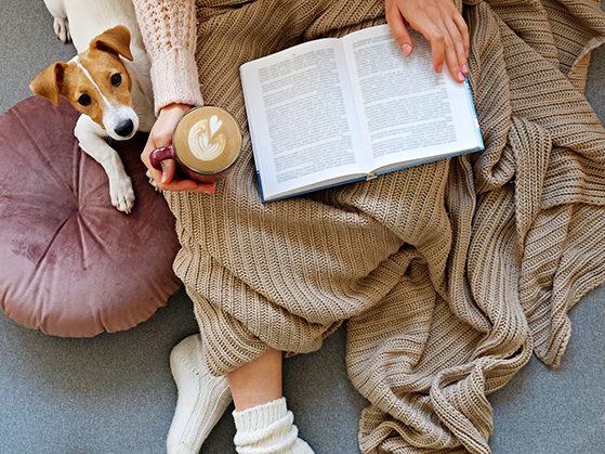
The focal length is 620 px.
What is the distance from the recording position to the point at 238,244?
46.7 inches

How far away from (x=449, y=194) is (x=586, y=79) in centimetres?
48

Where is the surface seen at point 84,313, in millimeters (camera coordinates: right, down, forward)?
(-458, 182, 1286)

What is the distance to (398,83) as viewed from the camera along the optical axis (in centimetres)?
118

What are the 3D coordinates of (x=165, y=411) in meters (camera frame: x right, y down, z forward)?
(-0.32, 0.43, 1.42)

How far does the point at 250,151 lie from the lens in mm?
1199

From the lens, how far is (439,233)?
4.10ft

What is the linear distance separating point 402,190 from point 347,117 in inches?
6.8

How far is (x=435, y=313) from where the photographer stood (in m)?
1.38

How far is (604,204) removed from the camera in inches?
53.0

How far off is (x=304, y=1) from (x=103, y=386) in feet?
3.18

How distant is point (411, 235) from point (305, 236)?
21cm

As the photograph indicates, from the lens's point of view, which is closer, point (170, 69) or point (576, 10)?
point (170, 69)

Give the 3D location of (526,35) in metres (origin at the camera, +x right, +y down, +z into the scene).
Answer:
(0.51, -0.44, 1.42)

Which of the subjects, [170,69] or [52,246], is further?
[52,246]

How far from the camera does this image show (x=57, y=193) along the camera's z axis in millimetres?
1308

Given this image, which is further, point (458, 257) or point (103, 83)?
point (458, 257)

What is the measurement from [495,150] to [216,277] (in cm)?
63

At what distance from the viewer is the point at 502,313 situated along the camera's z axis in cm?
128

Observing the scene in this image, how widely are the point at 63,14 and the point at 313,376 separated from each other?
3.44 feet

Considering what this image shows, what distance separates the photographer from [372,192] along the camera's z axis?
46.8 inches
